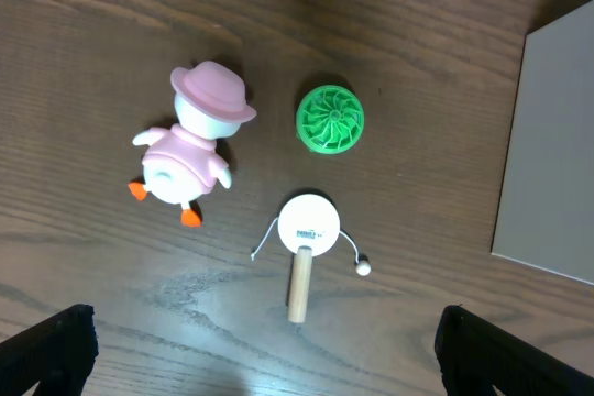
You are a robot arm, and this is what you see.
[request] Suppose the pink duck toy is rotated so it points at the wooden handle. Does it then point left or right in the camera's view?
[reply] right
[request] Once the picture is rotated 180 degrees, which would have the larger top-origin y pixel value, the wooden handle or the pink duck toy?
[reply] the pink duck toy
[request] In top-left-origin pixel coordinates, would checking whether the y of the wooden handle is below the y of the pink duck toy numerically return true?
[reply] no
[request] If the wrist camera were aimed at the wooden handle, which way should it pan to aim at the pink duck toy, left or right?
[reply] left
